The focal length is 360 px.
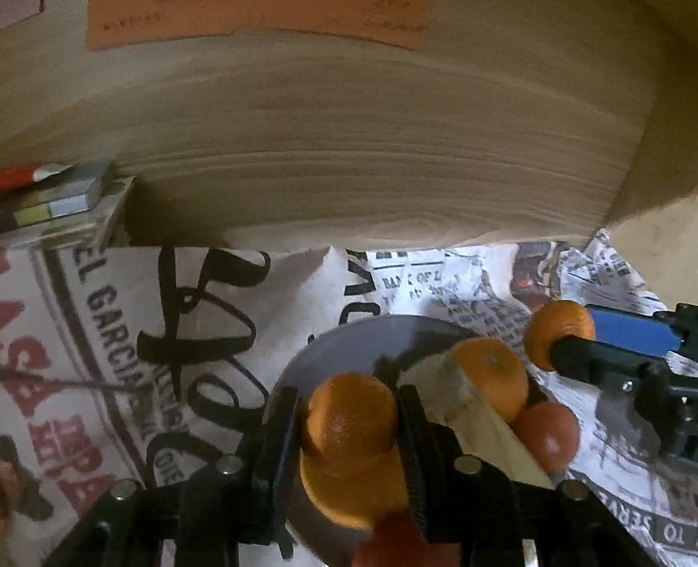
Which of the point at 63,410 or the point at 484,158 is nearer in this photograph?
the point at 63,410

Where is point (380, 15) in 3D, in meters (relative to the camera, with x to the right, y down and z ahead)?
(0.018, -0.163, 0.174)

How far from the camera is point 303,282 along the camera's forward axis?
0.769 ft

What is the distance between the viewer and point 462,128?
0.25 metres

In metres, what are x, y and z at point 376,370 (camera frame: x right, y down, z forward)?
(0.018, 0.058, 0.236)

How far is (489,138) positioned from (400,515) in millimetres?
269

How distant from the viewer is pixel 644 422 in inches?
8.99

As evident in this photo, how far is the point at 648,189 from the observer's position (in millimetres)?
303

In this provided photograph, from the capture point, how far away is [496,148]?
267 mm

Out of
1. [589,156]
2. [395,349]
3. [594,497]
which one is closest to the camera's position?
[594,497]

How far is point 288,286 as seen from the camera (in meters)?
0.22

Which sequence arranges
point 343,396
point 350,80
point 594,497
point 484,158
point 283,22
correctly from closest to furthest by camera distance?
point 594,497, point 343,396, point 283,22, point 350,80, point 484,158

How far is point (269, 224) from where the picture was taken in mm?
253

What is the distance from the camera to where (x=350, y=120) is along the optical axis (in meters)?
0.22

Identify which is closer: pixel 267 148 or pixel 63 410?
pixel 63 410

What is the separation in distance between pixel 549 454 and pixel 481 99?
0.25m

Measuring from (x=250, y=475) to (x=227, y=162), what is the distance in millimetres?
192

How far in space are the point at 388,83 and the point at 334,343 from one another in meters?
0.18

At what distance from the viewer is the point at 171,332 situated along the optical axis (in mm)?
149

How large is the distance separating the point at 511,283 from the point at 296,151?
25.7 centimetres

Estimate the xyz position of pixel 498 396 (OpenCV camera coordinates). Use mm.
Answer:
(86, 64, 186)

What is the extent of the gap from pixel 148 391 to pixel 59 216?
100 millimetres

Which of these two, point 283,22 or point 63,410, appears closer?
point 63,410
